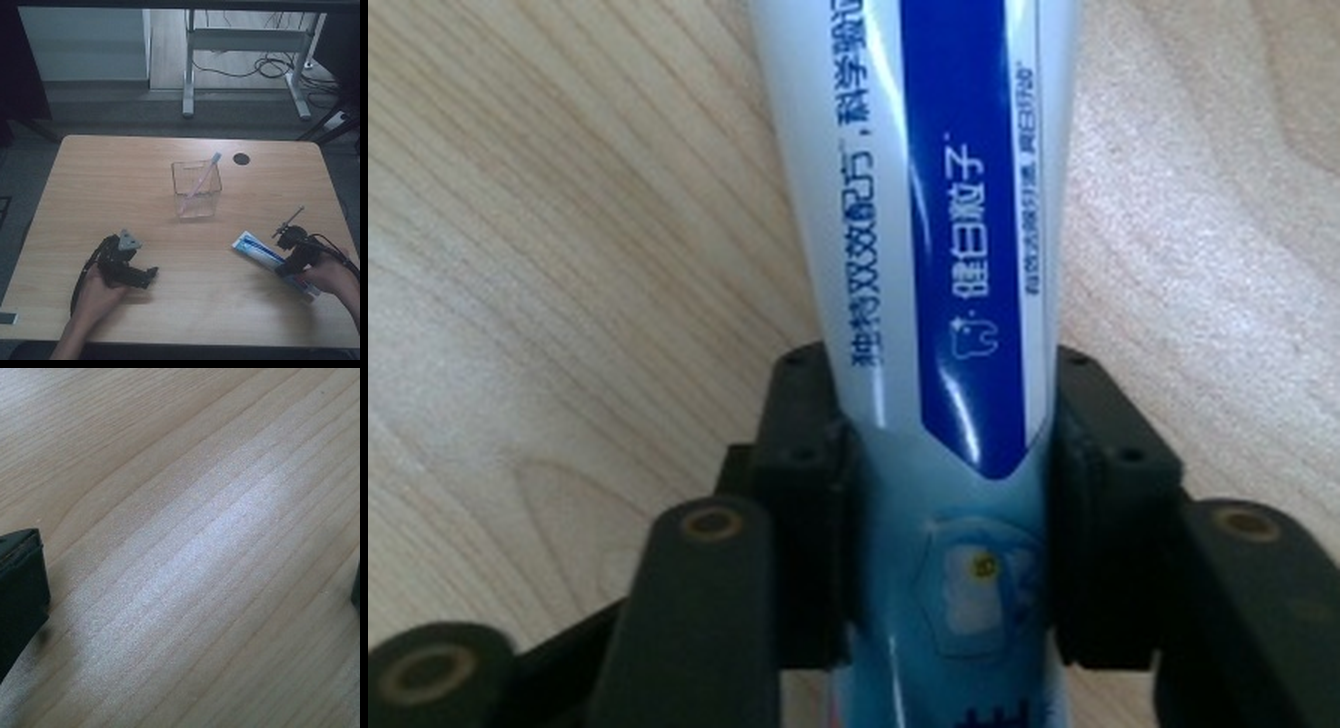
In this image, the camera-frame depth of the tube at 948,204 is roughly 7.5 cm.
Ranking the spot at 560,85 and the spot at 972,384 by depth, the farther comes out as the spot at 560,85.
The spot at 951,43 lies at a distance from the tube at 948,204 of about 1.6 cm.
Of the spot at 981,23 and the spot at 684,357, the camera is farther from the spot at 684,357.
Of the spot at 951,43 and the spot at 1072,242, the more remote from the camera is the spot at 1072,242.
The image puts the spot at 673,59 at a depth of 11.4 cm.
